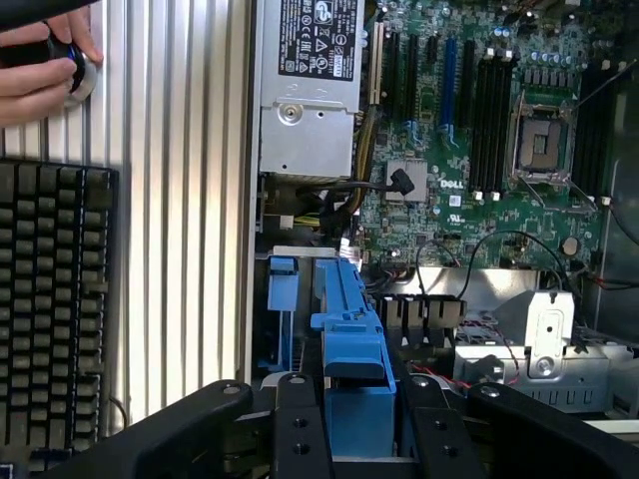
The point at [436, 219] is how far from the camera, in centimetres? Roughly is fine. Roughly 44 centimetres.
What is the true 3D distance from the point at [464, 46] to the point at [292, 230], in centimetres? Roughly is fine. Straight line: 28 centimetres.
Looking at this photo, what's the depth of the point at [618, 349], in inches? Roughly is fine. Maybe 15 inches.
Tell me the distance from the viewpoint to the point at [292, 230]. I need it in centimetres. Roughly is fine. Its depth is about 35 centimetres.
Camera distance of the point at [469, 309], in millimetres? The depth is 464 millimetres.
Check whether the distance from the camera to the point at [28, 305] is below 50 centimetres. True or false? true
